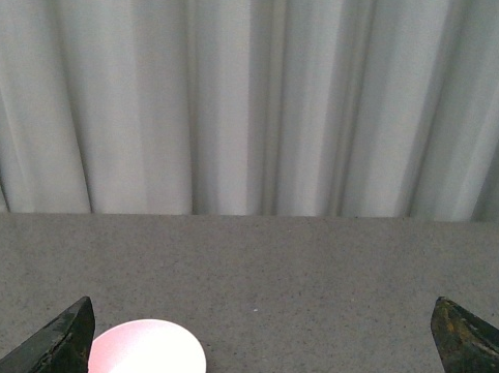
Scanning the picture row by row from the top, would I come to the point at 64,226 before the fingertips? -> Yes.
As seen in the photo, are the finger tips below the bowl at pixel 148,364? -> No.
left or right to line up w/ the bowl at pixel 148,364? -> The bowl at pixel 148,364? left.
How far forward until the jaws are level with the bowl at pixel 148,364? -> It's 22.3 cm.
